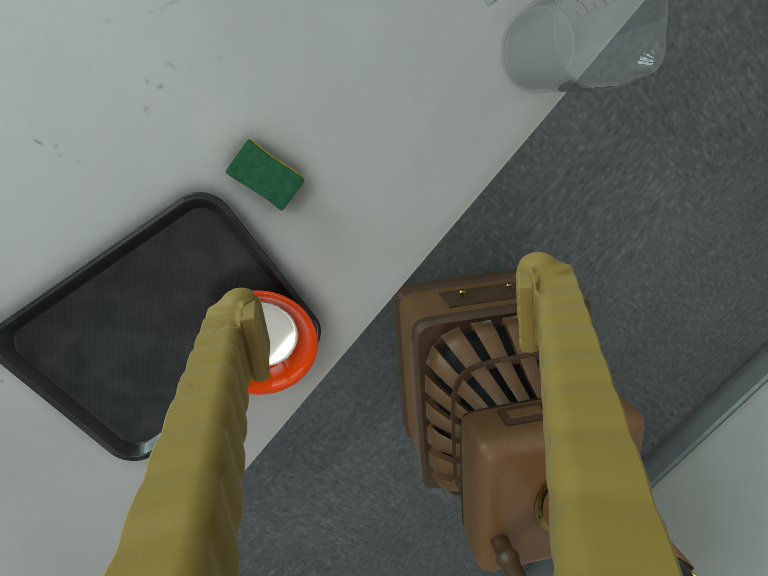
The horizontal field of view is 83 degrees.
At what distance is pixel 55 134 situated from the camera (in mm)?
496

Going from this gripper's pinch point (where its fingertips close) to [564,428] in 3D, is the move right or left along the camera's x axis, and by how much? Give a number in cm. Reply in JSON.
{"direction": "right", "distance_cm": 3.9}

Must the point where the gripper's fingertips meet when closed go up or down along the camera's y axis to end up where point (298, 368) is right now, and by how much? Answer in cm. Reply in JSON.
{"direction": "down", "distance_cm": 10.3}

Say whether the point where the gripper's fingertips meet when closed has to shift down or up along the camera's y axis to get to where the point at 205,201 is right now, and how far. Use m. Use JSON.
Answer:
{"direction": "up", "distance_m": 0.116}

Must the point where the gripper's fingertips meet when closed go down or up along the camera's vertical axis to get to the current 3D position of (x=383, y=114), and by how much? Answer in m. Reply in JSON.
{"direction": "up", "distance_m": 0.230}

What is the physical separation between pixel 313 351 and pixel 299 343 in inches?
1.31

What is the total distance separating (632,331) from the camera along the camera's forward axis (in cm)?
167.2

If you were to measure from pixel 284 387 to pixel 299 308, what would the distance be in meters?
0.120

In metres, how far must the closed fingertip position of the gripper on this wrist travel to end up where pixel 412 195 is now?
0.382

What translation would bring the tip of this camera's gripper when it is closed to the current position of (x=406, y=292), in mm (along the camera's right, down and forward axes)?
(68, 4, 1123)

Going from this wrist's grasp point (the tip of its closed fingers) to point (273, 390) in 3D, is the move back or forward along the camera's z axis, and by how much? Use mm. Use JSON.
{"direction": "forward", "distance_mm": 366}

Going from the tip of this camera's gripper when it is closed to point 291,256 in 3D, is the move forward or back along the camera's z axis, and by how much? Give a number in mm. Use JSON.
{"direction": "forward", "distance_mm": 356}

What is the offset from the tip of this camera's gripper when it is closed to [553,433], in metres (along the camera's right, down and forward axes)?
(0.037, 0.024, -0.132)

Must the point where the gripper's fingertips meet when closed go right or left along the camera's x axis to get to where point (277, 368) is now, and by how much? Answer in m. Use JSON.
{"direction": "left", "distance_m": 0.155}

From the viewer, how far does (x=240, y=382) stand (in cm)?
16.7

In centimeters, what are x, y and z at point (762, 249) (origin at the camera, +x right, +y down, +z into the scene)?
(144.0, -14.6, 164.4)

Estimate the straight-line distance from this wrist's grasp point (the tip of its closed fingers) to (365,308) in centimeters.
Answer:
40.2

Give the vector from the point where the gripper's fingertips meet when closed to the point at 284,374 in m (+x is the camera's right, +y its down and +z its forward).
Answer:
(-0.143, 0.112, 0.376)

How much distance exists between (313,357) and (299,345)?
0.110ft

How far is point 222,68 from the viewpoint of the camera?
502 mm
